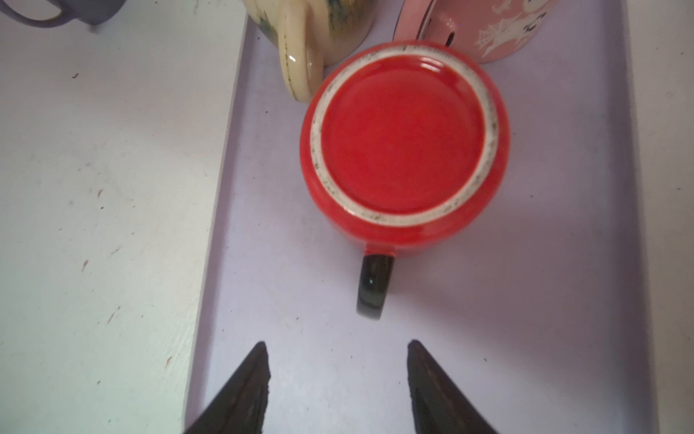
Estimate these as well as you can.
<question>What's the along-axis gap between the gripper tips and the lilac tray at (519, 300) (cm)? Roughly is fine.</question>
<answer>5 cm</answer>
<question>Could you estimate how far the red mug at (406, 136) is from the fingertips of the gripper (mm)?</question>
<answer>86 mm</answer>
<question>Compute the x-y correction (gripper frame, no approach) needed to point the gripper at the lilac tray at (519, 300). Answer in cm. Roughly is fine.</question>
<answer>right by 12 cm; down by 2 cm</answer>
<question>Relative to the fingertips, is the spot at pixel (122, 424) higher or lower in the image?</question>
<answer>lower</answer>
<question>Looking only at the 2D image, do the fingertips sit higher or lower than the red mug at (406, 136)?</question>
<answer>lower</answer>
